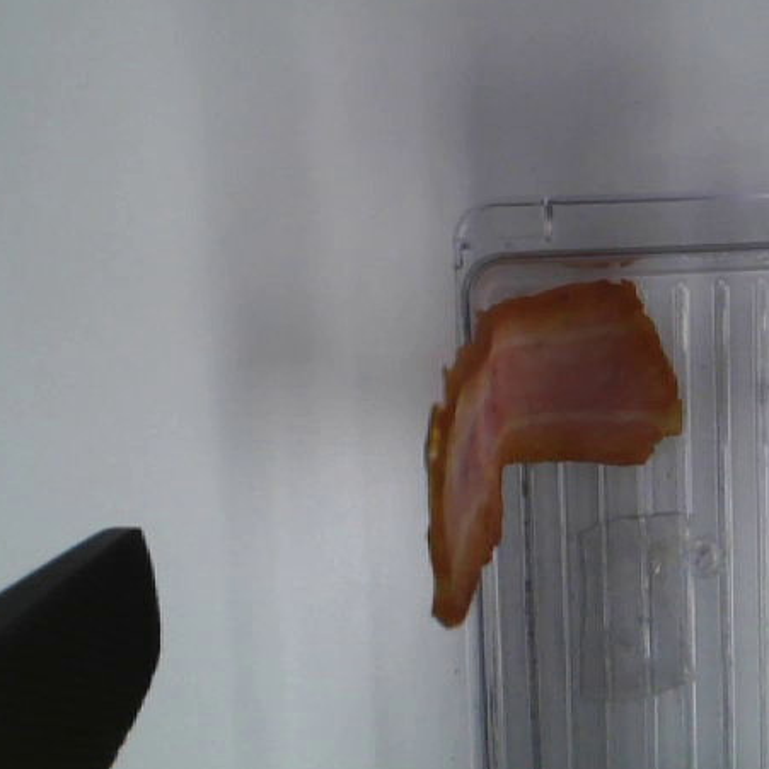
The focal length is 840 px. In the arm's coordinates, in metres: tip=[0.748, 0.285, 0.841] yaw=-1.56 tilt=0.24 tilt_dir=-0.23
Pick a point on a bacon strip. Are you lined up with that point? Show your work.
Bacon strip: at (551, 389)
Where the gripper would land: (482, 526)
Offset right in the image ≈ 0.024 m
Offset up in the image ≈ 0.012 m
Image right, in the arm's axes = (cos(yaw), sin(yaw)) = (cos(-1.56), sin(-1.56)) = (0.011, -1.000)
Image up, in the arm's axes = (-sin(yaw), cos(yaw)) = (1.000, 0.011)
Move = offset right * image right + offset up * image up = 0.024 * (0.011, -1.000) + 0.012 * (1.000, 0.011) = (0.012, -0.024) m
Target = tip + move = (0.748, 0.285) + (0.012, -0.024) = (0.760, 0.261) m
Length of the move = sqrt(0.012^2 + (-0.024)^2) = 0.027 m
Lined up (within 0.02 m)? 0.027 >= 0.02, so no
